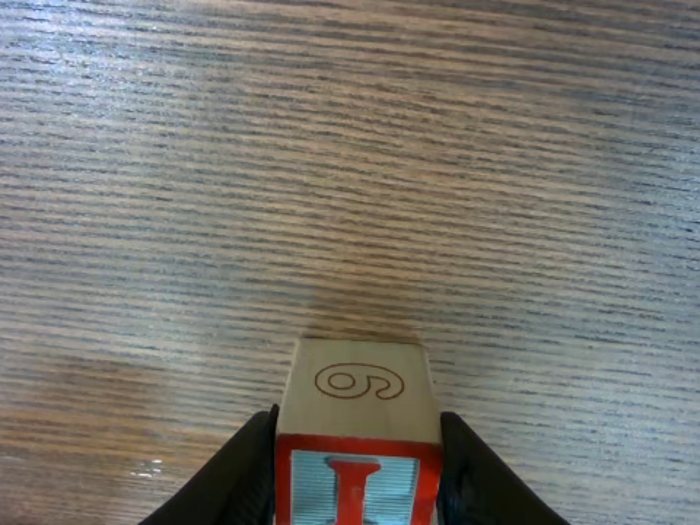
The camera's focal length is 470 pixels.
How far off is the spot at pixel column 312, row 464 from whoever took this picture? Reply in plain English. It's 81 mm away.
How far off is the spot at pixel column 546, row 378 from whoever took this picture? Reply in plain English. It's 110 mm away.
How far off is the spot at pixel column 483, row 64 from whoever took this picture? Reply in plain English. It's 84 mm away.
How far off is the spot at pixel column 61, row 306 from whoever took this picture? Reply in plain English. It's 108 mm away.
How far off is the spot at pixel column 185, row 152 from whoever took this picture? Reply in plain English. It's 93 mm away.
